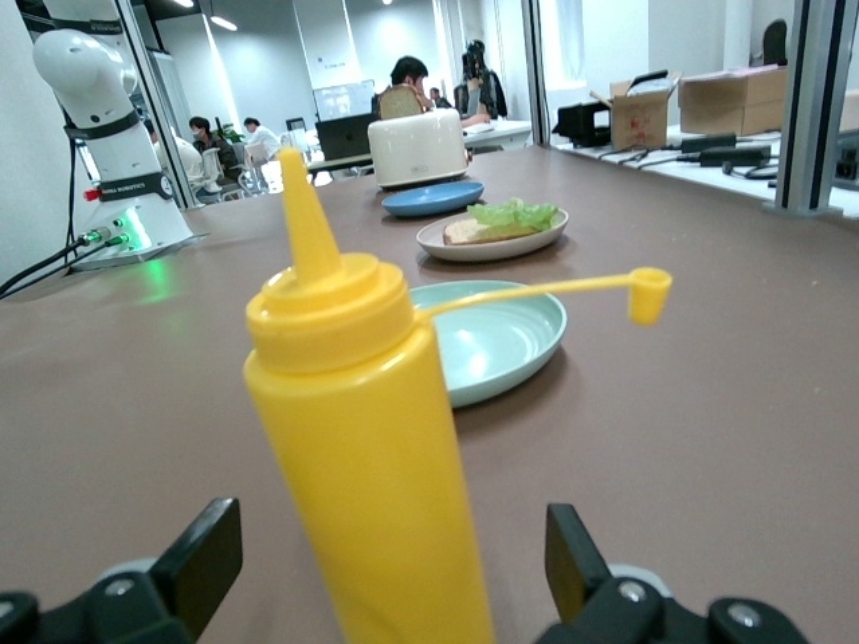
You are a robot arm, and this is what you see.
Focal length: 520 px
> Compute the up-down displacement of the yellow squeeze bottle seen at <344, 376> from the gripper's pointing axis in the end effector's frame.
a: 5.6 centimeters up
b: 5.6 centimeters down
a: 5.6 centimeters up
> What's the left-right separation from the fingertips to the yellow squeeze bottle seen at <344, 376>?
0.8 centimeters left
